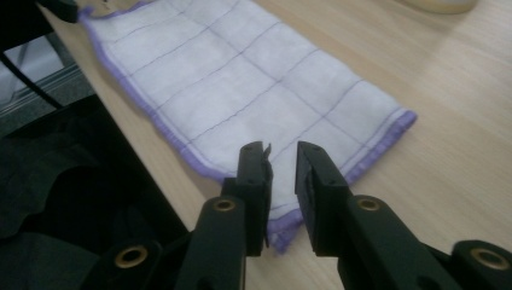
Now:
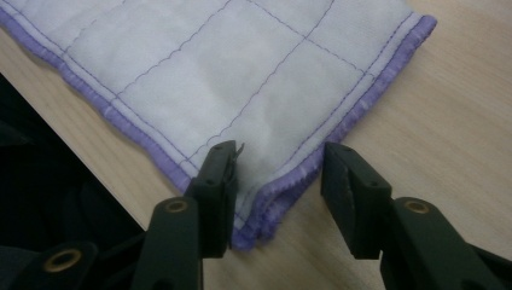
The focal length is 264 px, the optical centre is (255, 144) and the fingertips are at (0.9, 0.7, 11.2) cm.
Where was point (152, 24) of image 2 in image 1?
[219, 97]
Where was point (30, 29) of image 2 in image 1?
[137, 89]
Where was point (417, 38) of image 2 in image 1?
[401, 125]
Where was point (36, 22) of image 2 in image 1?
[143, 85]
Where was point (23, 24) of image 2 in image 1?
[134, 87]
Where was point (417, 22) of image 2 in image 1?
[402, 114]
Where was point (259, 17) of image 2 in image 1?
[292, 99]
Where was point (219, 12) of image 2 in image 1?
[264, 93]
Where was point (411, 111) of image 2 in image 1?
[396, 177]
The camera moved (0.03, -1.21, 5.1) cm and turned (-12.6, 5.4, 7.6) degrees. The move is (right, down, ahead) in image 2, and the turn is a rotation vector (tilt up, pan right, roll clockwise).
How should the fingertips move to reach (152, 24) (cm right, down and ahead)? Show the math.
Match in image 1: (219, 97)
Lens distortion: small
With the camera's turn undone = (219, 97) rotated by (12.6, -5.4, -7.6) degrees = (179, 40)
Disparity in x = 179 - 152 = 27 px
Pixels from centre = 179 - 255 = -76 px
Depth = (focal length * move right - pixels from centre * move ahead) / disparity = (264 * 0.03 - (-76) * 5.1) / 27 = (7.92 - (-387.6)) / 27 = 395.52 / 27 = 14.6 cm
Right of the camera = (x - centre x) * depth / focal length = (152 - 255) * 14.6 / 264 = -5.7 cm
Down from the camera = (y - centre y) * depth / focal length = (24 - 144) * 14.6 / 264 = -6.6 cm
From the fingertips = (right, down, depth) - fingertips = (-5.7, -6.6, 14.6) - (0.9, 0.7, 11.2) = (-6.6, -7.3, 3.4) cm
Between the fingers? no
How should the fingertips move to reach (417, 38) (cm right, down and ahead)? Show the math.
Match in image 1: (401, 125)
Lens distortion: small
With the camera's turn undone = (401, 125) rotated by (12.6, -5.4, -7.6) degrees = (369, 49)
Disparity in x = 369 - 417 = -48 px
Pixels from centre = 369 - 255 = 114 px
Depth = (focal length * move right - pixels from centre * move ahead) / disparity = (264 * 0.03 - 114 * 5.1) / (-48) = (7.92 - 581.4) / (-48) = -573.48 / (-48) = 11.9 cm
Right of the camera ~ 7.4 cm
Down from the camera ~ -4.9 cm
From the fingertips = (right, down, depth) - fingertips = (7.4, -4.9, 11.9) - (0.9, 0.7, 11.2) = (6.5, -5.6, 0.7) cm
Between the fingers? no
